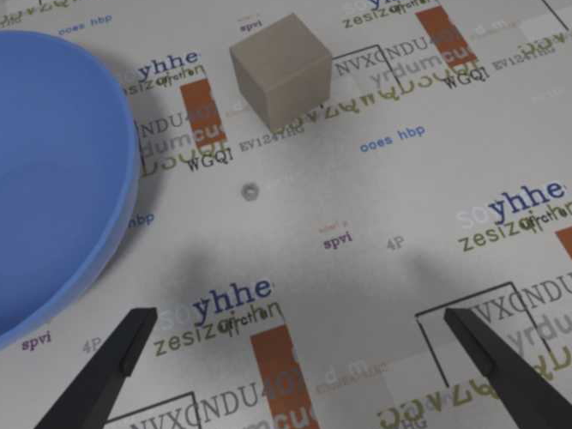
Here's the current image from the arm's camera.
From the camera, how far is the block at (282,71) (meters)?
Roughly 0.218m.
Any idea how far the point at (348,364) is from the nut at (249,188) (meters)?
Estimated: 0.116m.
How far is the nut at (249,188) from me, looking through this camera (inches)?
9.3in, roughly.
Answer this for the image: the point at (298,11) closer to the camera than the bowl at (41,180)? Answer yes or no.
No.
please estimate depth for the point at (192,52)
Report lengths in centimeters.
About 28.3cm from the camera.
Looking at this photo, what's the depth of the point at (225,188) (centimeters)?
24.0cm or so.
